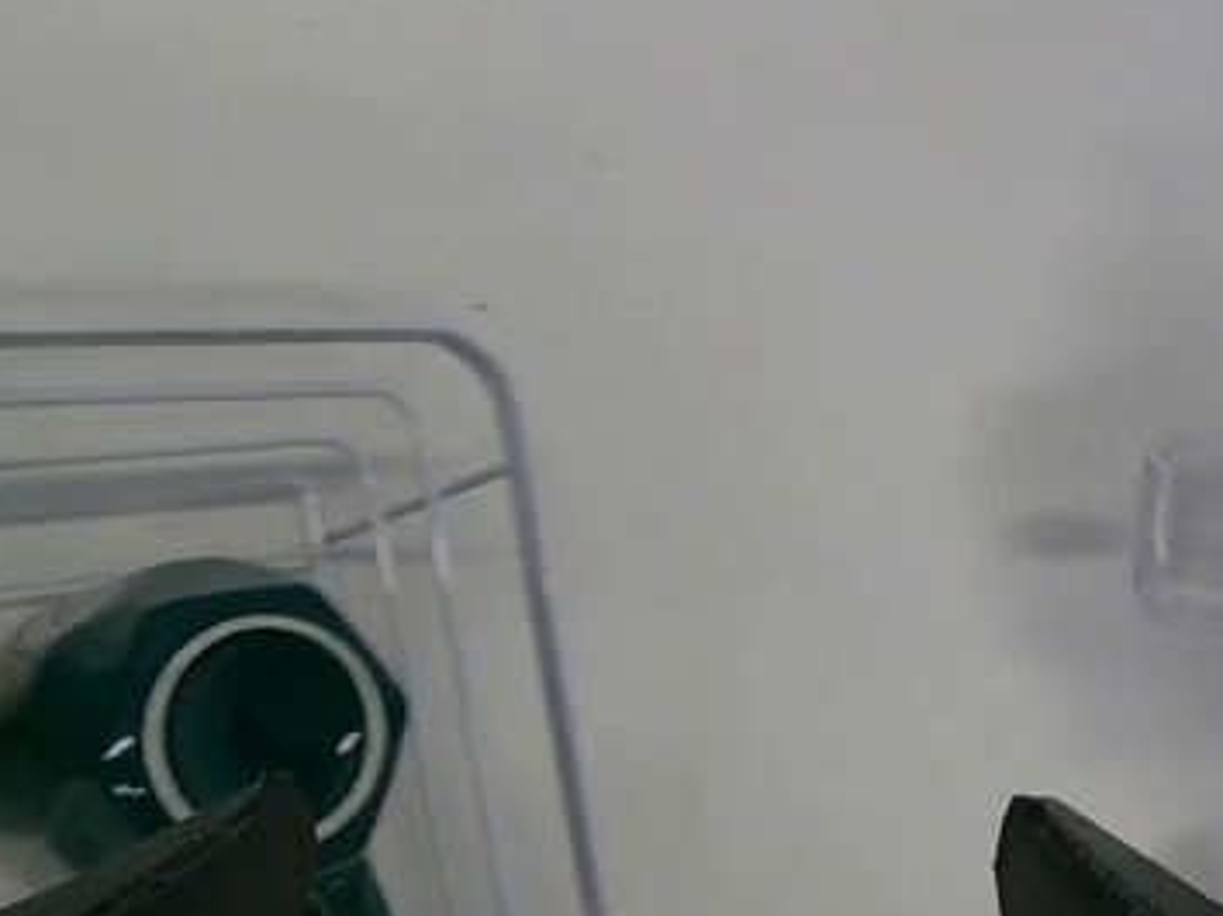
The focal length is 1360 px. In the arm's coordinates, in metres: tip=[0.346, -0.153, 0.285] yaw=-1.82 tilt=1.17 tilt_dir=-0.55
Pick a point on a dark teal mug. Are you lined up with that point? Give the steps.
Dark teal mug: at (191, 682)
Going straight down, the gripper lands at: (108, 868)
Offset right in the image ~ -0.016 m, ignoring height (the point only appears right of the landing spot because of the viewpoint)
Offset up in the image ~ 0.032 m
Image right, in the arm's axes = (cos(yaw), sin(yaw)) = (cos(-1.82), sin(-1.82)) = (-0.247, -0.969)
Image up, in the arm's axes = (-sin(yaw), cos(yaw)) = (0.969, -0.247)
Move = offset right * image right + offset up * image up = -0.016 * (-0.247, -0.969) + 0.032 * (0.969, -0.247) = (0.035, 0.008) m
New position = tip + move = (0.346, -0.153) + (0.035, 0.008) = (0.381, -0.145) m
Length of the move = sqrt(0.035**2 + 0.008**2) = 0.036 m
Lined up (within 0.02 m)? 0.036 >= 0.02, so no
